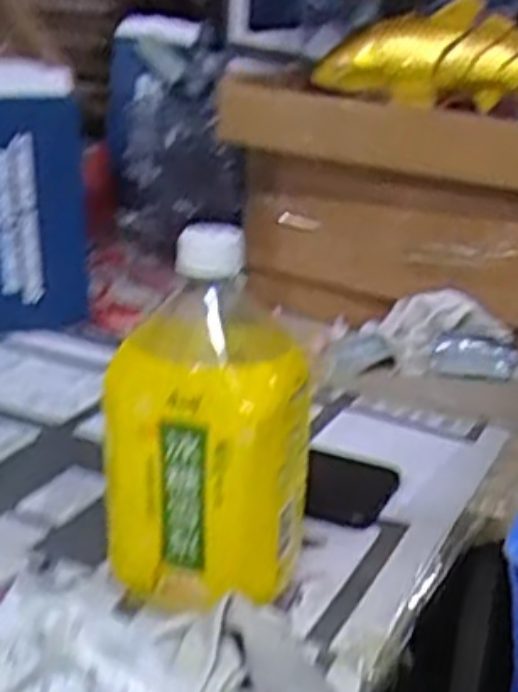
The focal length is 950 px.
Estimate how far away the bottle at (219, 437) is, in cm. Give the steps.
Edges: (207, 222), (207, 607)
True size ≈ 20.2 cm
Size in pixels = 607 - 222 = 385 px
Distance from the camera = focal length × true size / size in pixels = 950 × 20.2 / 385 = 49.8 cm
